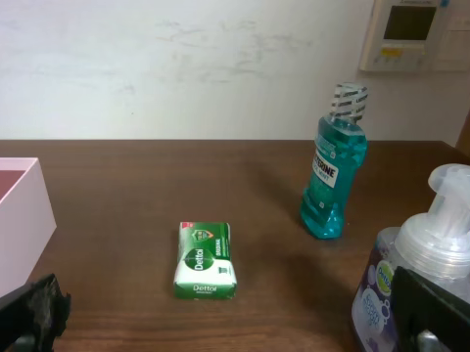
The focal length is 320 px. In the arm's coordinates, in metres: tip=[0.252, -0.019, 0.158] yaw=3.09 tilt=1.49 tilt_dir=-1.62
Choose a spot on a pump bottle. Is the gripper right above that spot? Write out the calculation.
Pump bottle: pixel (430, 245)
Going straight down, the gripper lands: below the picture
Gap right in the picture ~ 0.134 m
Gap up in the picture ~ 0.083 m
Picture right, in the arm's axes = (cos(yaw), sin(yaw)) = (cos(3.09), sin(3.09)) = (-0.999, 0.052)
Picture up, in the arm's axes = (-sin(yaw), cos(yaw)) = (-0.052, -0.999)
Move = gap right * picture right + gap up * picture up = 0.134 * (-0.999, 0.052) + 0.083 * (-0.052, -0.999) = (-0.138, -0.076) m
Goal = tip + move = (0.252, -0.019) + (-0.138, -0.076) = (0.114, -0.095) m
Distance to move = sqrt((-0.138)**2 + (-0.076)**2) = 0.158 m
Lined up (within 0.02 m)? 0.158 >= 0.02, so no
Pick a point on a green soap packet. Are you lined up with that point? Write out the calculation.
Green soap packet: pixel (204, 273)
Going straight down, the gripper lands: below the picture
Gap right in the picture ~ -0.004 m
Gap up in the picture ~ 0.144 m
Picture right, in the arm's axes = (cos(yaw), sin(yaw)) = (cos(3.09), sin(3.09)) = (-0.999, 0.052)
Picture up, in the arm's axes = (-sin(yaw), cos(yaw)) = (-0.052, -0.999)
Move = gap right * picture right + gap up * picture up = -0.004 * (-0.999, 0.052) + 0.144 * (-0.052, -0.999) = (-0.003, -0.144) m
Goal = tip + move = (0.252, -0.019) + (-0.003, -0.144) = (0.249, -0.163) m
Distance to move = sqrt((-0.003)**2 + (-0.144)**2) = 0.144 m
Lined up (within 0.02 m)? 0.144 >= 0.02, so no
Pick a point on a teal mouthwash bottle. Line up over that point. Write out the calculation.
Teal mouthwash bottle: pixel (341, 140)
Going straight down, the gripper lands: below the picture
Gap right in the picture ~ 0.132 m
Gap up in the picture ~ 0.239 m
Picture right, in the arm's axes = (cos(yaw), sin(yaw)) = (cos(3.09), sin(3.09)) = (-0.999, 0.052)
Picture up, in the arm's axes = (-sin(yaw), cos(yaw)) = (-0.052, -0.999)
Move = gap right * picture right + gap up * picture up = 0.132 * (-0.999, 0.052) + 0.239 * (-0.052, -0.999) = (-0.144, -0.232) m
Goal = tip + move = (0.252, -0.019) + (-0.144, -0.232) = (0.108, -0.251) m
Distance to move = sqrt((-0.144)**2 + (-0.232)**2) = 0.273 m
Lined up already (within 0.02 m)? 0.273 >= 0.02, so no
